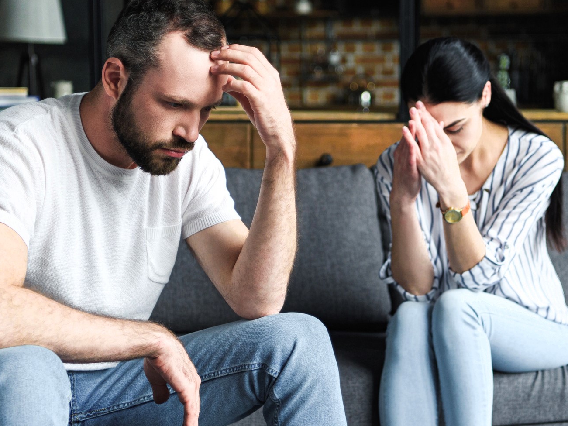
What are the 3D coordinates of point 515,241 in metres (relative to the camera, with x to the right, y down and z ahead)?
(0.49, 0.06, 1.61)

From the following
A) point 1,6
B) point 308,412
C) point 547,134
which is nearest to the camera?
point 308,412

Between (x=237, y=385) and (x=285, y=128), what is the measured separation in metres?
0.41

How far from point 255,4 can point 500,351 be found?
392 centimetres

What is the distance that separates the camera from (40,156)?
3.96ft

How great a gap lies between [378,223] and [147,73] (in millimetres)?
995

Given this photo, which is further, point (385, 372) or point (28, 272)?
point (385, 372)

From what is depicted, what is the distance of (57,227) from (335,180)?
0.93 metres

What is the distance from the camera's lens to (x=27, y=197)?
1.16m

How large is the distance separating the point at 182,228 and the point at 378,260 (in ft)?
2.29

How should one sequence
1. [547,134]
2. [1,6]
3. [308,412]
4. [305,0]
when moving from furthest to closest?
[305,0], [1,6], [547,134], [308,412]

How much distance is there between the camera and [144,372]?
1200 mm

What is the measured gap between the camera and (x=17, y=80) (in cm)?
385

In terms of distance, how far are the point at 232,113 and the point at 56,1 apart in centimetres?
140

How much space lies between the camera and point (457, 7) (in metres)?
4.84

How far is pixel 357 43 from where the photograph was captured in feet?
16.9

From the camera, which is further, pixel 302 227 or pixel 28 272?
pixel 302 227

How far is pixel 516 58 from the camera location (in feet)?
16.0

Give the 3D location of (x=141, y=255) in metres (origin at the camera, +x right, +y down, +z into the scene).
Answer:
(-0.24, 0.07, 1.31)

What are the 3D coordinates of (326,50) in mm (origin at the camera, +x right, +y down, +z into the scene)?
(289, -1095, 5156)

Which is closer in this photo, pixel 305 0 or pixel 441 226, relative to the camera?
pixel 441 226

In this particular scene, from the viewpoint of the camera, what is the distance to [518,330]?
5.11ft

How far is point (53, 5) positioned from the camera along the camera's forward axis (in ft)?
11.2
